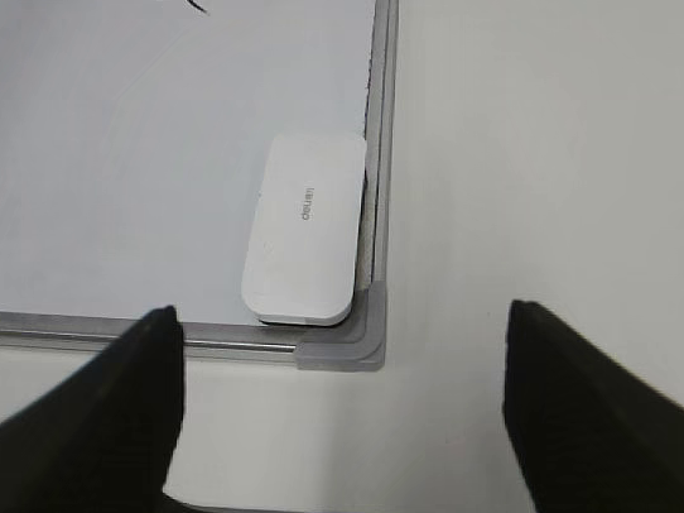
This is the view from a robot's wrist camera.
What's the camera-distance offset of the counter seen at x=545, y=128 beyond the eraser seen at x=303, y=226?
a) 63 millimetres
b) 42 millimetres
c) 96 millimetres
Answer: a
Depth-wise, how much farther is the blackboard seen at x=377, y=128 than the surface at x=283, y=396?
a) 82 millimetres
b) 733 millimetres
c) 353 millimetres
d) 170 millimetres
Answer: a
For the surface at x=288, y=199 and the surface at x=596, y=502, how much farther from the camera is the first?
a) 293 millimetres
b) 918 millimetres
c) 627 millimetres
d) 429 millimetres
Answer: a
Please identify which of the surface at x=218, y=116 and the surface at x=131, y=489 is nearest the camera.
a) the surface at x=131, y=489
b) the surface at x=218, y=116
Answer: a
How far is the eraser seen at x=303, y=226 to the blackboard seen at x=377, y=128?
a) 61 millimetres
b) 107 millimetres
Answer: b
